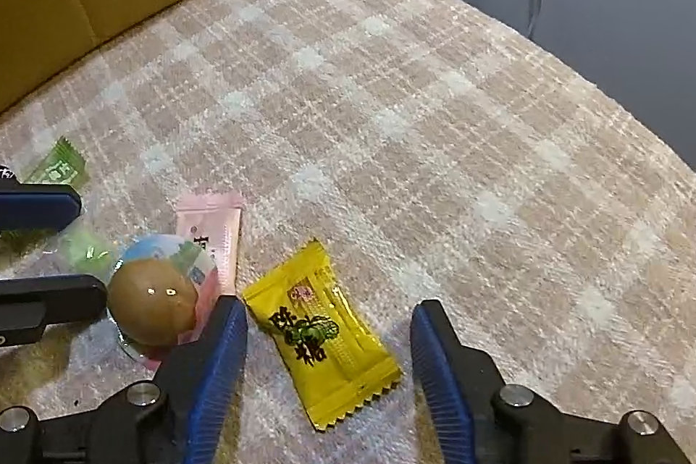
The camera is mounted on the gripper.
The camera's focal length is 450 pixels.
<question>Turn this picture through a half turn: is the round sweet then on the right or left of it?
A. left
B. right</question>
<answer>B.</answer>
<question>Working right-to-left across the frame, which of the yellow packet near [339, 365] and the round sweet gets handled last, the yellow packet near [339, 365] or the round sweet?
A. the round sweet
B. the yellow packet</question>
<answer>A.</answer>
